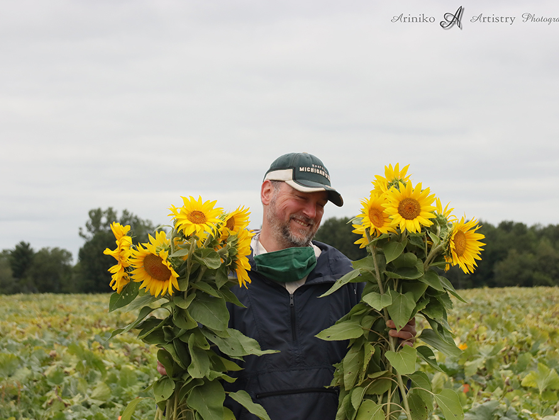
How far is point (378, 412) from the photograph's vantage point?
101 inches

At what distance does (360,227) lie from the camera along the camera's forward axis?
2.71 metres

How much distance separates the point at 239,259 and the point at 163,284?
0.37 m

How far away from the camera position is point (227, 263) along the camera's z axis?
101 inches

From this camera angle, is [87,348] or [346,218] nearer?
[87,348]

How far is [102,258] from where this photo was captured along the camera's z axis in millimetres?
54326

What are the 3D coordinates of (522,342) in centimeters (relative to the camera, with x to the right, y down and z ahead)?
(258, 140, 590)

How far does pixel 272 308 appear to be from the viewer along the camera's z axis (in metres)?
3.14

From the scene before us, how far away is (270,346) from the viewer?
307 centimetres

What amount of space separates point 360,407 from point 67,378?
310 centimetres

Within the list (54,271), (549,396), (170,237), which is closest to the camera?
(170,237)

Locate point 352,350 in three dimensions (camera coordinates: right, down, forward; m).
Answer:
(0.36, 0.70, 2.76)

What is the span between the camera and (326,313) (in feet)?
10.4

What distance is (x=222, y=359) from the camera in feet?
8.91

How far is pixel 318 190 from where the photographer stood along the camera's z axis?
129 inches

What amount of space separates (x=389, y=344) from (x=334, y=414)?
0.64 meters

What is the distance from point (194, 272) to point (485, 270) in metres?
58.4

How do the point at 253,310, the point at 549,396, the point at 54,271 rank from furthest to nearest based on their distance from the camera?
the point at 54,271 > the point at 549,396 > the point at 253,310

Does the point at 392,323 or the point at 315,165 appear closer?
the point at 392,323

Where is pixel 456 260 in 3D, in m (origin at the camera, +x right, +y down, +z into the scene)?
(0.82, 0.23, 2.57)

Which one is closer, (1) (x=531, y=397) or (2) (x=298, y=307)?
(2) (x=298, y=307)

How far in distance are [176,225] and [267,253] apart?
833mm

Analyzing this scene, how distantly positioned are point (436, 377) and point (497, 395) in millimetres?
498
